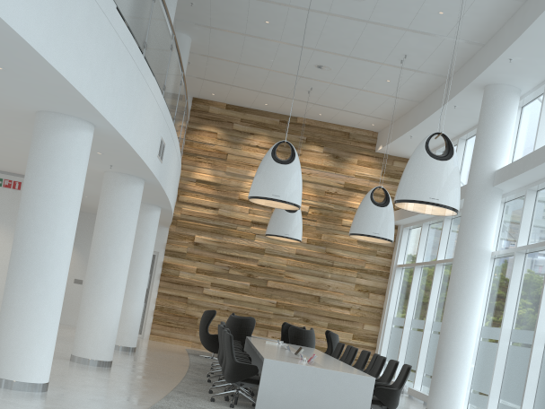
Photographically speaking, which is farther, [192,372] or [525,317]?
[192,372]

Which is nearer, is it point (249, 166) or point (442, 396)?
point (442, 396)

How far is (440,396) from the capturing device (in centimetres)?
1410

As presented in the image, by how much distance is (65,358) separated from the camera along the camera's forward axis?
12.8 m

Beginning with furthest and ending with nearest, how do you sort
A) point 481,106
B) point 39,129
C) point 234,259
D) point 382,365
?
point 234,259 → point 481,106 → point 382,365 → point 39,129

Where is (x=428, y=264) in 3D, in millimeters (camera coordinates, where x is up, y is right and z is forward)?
(-1420, 3720, 18945)

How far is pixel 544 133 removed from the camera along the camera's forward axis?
45.8ft

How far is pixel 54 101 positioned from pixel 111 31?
37.1 inches

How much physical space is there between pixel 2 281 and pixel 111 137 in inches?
264

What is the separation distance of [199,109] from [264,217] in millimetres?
3410

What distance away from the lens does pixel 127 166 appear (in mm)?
11992

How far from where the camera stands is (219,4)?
1512 centimetres

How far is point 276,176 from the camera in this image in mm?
12781

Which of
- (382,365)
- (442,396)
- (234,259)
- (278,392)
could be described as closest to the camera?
(278,392)

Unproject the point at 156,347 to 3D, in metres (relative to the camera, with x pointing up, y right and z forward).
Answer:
(-3.44, -2.80, 18.96)

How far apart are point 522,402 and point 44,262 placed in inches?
292

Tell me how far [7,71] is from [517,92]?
33.1ft

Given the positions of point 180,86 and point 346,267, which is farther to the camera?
point 346,267

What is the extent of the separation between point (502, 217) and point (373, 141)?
731 centimetres

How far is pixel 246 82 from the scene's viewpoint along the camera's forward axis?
65.2 ft

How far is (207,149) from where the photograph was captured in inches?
868

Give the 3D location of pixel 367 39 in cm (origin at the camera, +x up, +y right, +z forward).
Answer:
(305, 179, 1551)

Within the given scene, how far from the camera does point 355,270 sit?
856 inches
